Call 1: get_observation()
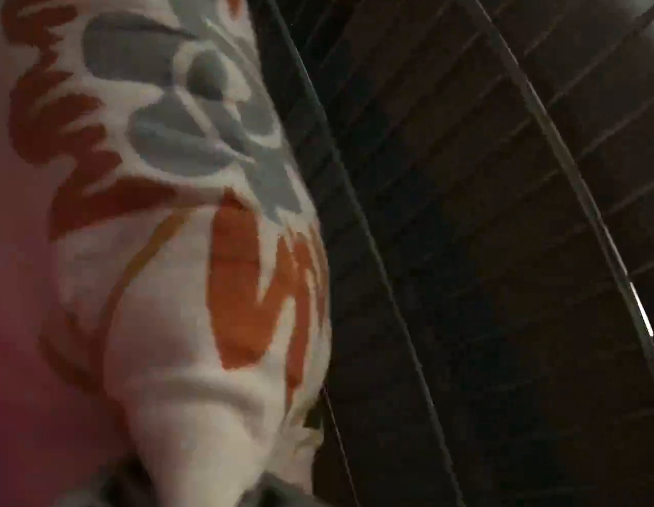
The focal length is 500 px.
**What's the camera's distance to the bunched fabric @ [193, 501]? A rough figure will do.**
Approximately 0.08 metres.

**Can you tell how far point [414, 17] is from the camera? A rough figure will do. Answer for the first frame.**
Depth: 0.22 metres.

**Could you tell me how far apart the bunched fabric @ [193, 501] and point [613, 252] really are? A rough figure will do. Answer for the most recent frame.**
Roughly 0.14 metres in a straight line.

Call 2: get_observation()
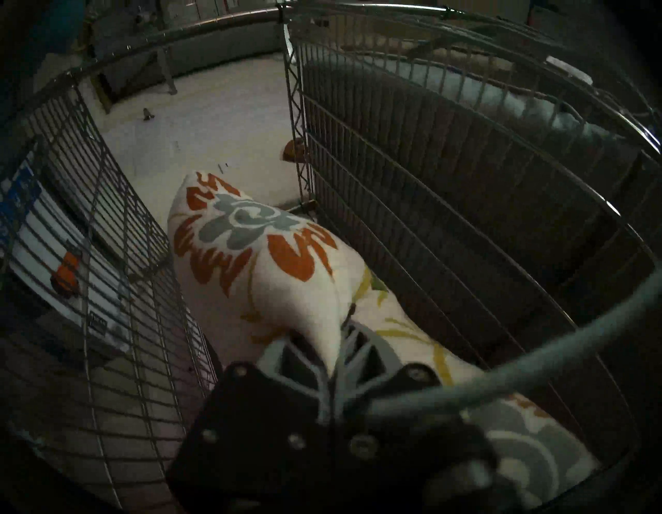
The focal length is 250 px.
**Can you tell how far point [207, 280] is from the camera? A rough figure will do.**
It's about 0.12 metres away.

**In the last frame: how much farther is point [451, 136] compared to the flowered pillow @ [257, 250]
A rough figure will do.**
Around 0.11 metres deeper.

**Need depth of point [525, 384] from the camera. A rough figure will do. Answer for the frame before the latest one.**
Looks like 0.19 metres.

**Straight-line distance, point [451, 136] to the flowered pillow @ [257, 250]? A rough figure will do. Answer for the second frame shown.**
About 0.21 metres, straight-line.

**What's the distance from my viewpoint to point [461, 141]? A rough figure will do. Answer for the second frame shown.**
0.21 metres from the camera.

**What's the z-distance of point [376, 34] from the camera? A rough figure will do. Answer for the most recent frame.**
0.23 metres, roughly.

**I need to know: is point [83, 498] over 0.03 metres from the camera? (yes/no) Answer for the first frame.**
yes

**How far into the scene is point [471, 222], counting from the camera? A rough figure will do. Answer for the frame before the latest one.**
That's 0.21 metres.

